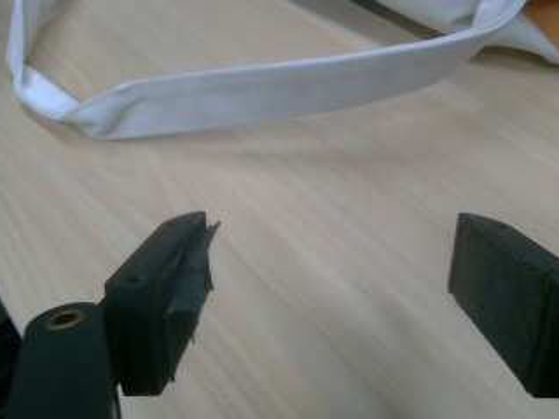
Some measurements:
Looking at this photo, what's the depth of the surface at (458, 290)? Report lengths in mm. Reply in plain English.
Answer:
The surface at (458, 290) sits 90 millimeters from the camera.
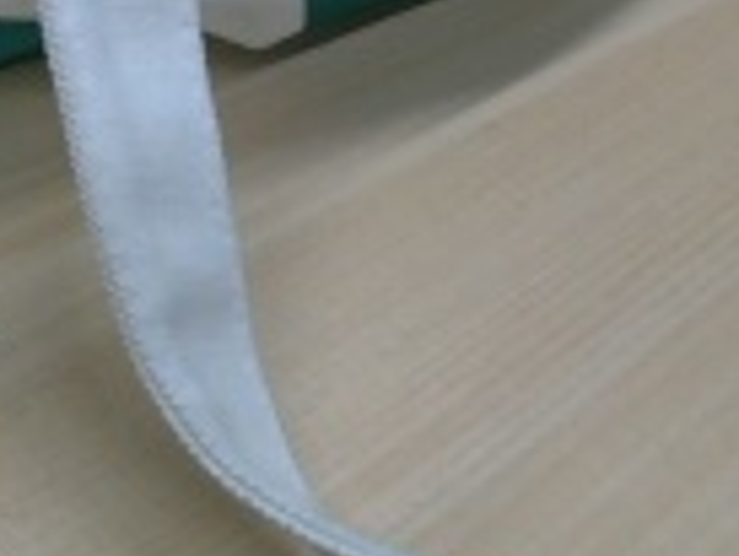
Looking at this photo, what's the depth of the surface at (180, 229)? Report lengths in mm. Reply in plain English.
Answer:
The surface at (180, 229) sits 150 millimeters from the camera.
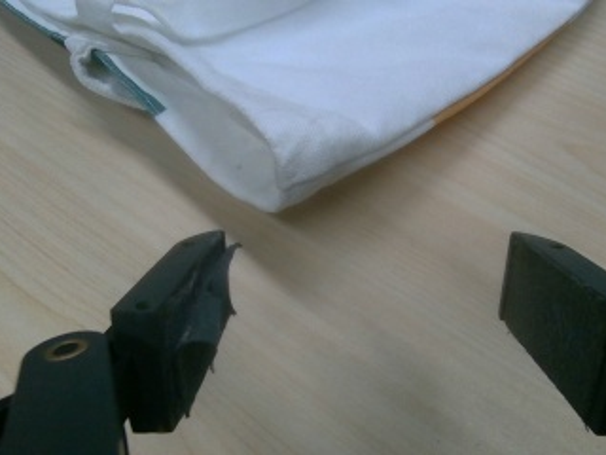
Looking at this photo, what's the depth of the surface at (237, 317)? Report lengths in mm. Reply in plain English.
Answer:
The surface at (237, 317) sits 136 millimeters from the camera.
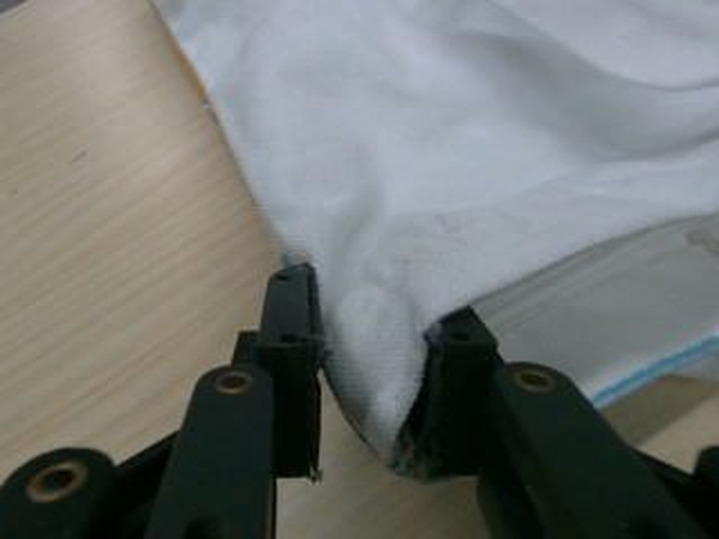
Looking at this photo, what's the depth of the surface at (293, 160)? Report lengths in mm. Reply in plain English.
Answer:
The surface at (293, 160) sits 152 millimeters from the camera.
